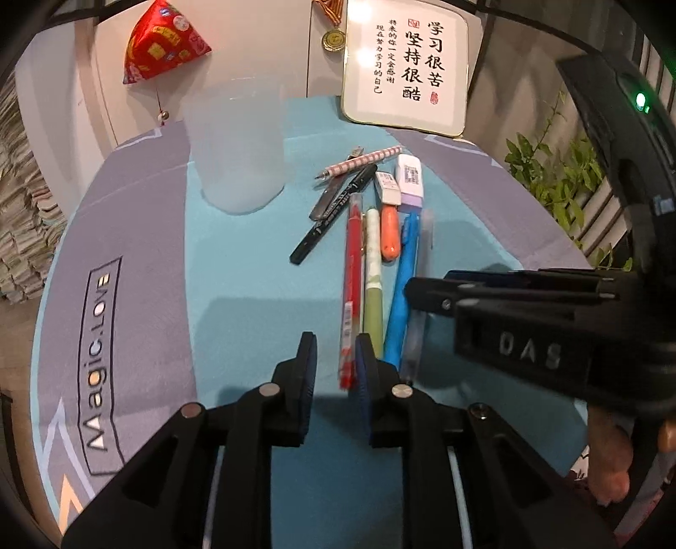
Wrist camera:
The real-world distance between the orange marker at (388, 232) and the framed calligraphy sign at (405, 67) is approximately twenty-nine centimetres.
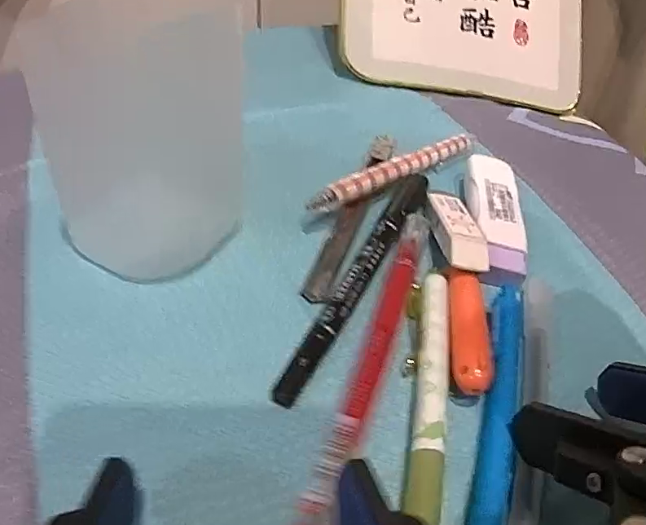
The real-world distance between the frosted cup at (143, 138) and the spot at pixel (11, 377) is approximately nine centimetres.
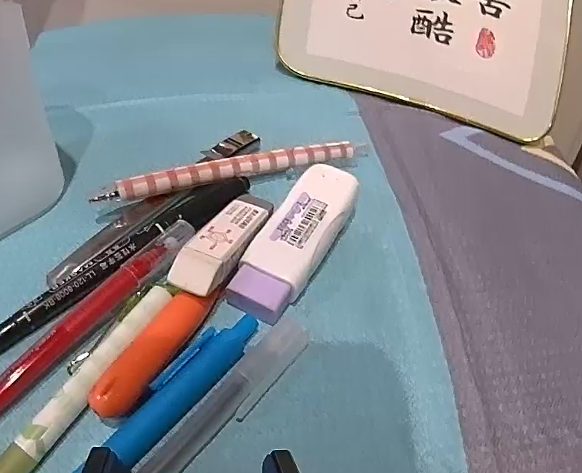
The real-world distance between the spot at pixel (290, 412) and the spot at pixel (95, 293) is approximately eight centimetres.
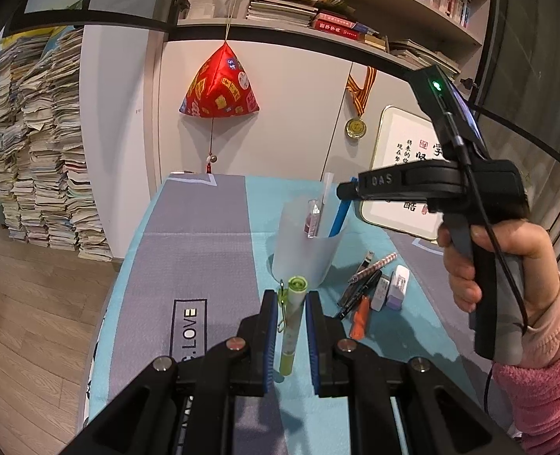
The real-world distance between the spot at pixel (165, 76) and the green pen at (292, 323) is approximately sixty-eight centimetres.
